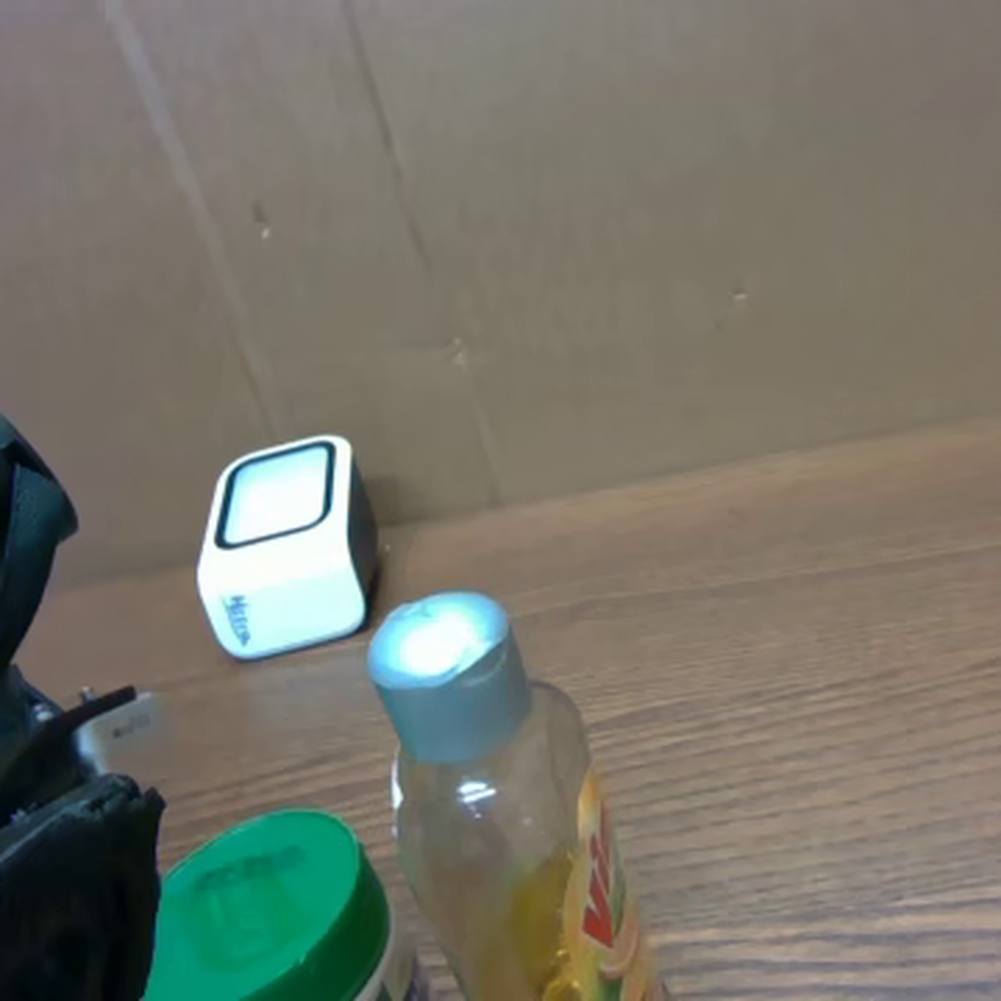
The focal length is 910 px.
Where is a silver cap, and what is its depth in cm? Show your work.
Location: (446, 663)
Edges: (423, 599), (475, 757)
Size in pixels = √((475 − 423)² + (757 − 599)²) = 166 px
Real size ≈ 3.5 cm
Depth = focal length × real size ÷ size in pixels = 910 × 3.5 ÷ 166 = 19.2 cm
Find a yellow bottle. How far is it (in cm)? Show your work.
Location: (501, 816)
Edges: (397, 843), (596, 781)
Size in pixels = √((596 − 397)² + (843 − 781)²) = 208 px
Real size ≈ 4.6 cm
Depth = focal length × real size ÷ size in pixels = 910 × 4.6 ÷ 208 = 20.1 cm
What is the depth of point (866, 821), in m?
0.326
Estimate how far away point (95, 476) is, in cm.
67.8
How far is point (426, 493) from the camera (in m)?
0.665
